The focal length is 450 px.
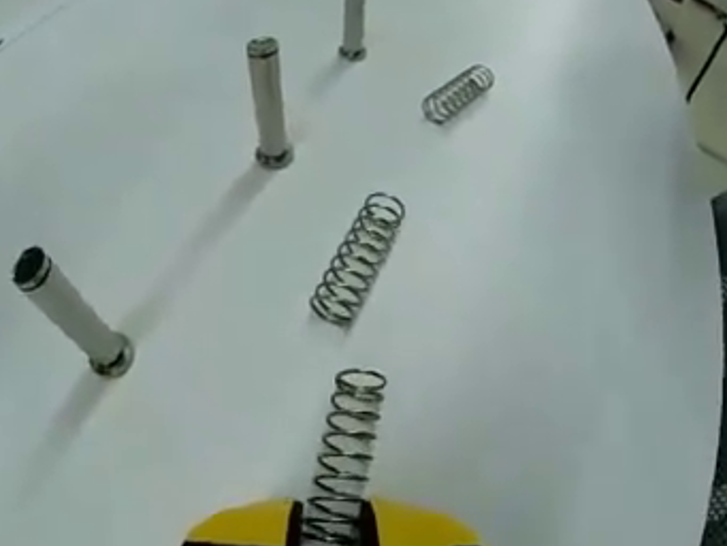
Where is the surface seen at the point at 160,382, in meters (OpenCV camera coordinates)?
(-0.067, 0.036, 0.136)

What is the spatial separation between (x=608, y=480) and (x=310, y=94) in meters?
0.222

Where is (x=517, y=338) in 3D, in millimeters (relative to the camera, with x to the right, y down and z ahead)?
(55, 23, 154)

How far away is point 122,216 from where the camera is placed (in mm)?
173

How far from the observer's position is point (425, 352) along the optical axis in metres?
0.149

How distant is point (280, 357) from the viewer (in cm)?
14.5

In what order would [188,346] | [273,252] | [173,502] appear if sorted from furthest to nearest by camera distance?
[273,252] → [188,346] → [173,502]

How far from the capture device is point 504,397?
141 millimetres

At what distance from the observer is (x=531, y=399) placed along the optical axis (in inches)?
5.57

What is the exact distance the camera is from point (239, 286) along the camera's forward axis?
0.519 ft

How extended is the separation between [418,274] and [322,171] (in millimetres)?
64

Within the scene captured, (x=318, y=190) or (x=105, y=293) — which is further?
(x=318, y=190)

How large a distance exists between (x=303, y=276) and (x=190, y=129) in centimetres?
10.7

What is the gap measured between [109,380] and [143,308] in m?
0.030

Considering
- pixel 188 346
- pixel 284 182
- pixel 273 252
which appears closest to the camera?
pixel 188 346

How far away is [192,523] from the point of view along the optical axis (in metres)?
0.112

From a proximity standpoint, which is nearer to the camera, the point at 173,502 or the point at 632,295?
the point at 173,502

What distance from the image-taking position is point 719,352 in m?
0.156

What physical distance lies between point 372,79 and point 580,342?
0.570 ft

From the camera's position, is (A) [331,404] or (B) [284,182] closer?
(A) [331,404]

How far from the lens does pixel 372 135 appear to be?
0.683ft

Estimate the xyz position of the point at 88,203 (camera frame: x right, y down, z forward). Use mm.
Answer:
(-125, -33, 177)

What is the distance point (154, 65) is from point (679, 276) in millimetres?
317
